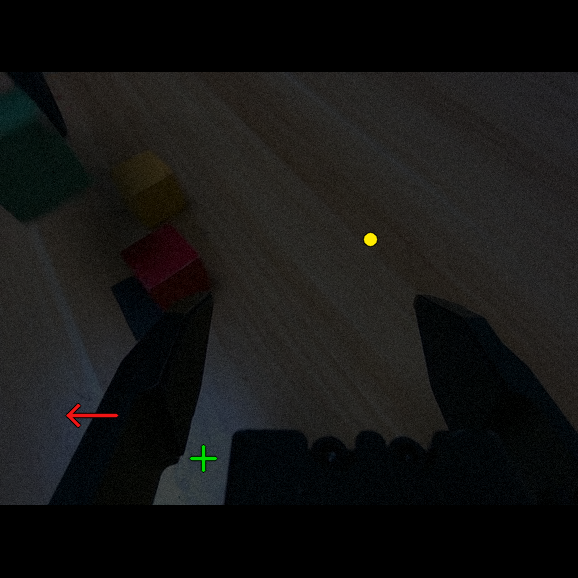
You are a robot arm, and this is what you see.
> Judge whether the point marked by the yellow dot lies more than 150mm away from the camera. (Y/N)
Y.
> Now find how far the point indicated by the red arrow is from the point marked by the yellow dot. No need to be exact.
248mm.
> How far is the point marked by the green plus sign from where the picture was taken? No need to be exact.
206mm.
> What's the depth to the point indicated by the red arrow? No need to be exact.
220mm.
